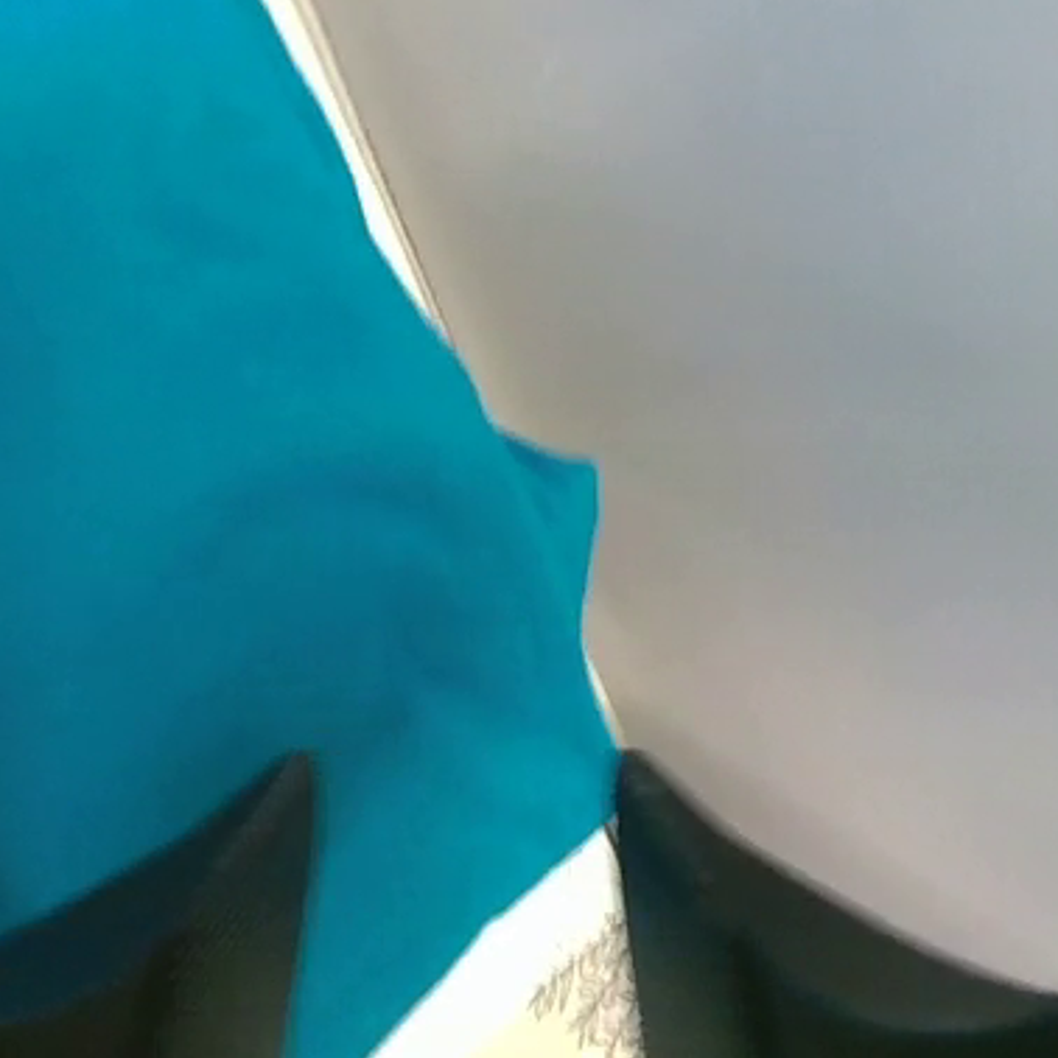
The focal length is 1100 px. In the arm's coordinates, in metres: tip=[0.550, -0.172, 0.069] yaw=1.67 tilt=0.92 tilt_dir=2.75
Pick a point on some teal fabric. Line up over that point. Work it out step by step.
Teal fabric: pixel (37, 474)
Spot straight below the gripper: (373, 742)
Error right in the image ≈ -0.048 m
Error up in the image ≈ 0.041 m
Image right, in the arm's axes = (cos(yaw), sin(yaw)) = (cos(1.67), sin(1.67)) = (-0.099, 0.995)
Image up, in the arm's axes = (-sin(yaw), cos(yaw)) = (-0.995, -0.099)
Move = error right × image right + error up × image up = -0.048 × (-0.099, 0.995) + 0.041 × (-0.995, -0.099) = (-0.036, -0.052) m
Target = tip + move = (0.550, -0.172) + (-0.036, -0.052) = (0.514, -0.224) m
Length of the move = √((-0.036)² + (-0.052)²) = 0.063 m
Lined up before the move (within 0.02 m)? 0.063 ≥ 0.02, so no
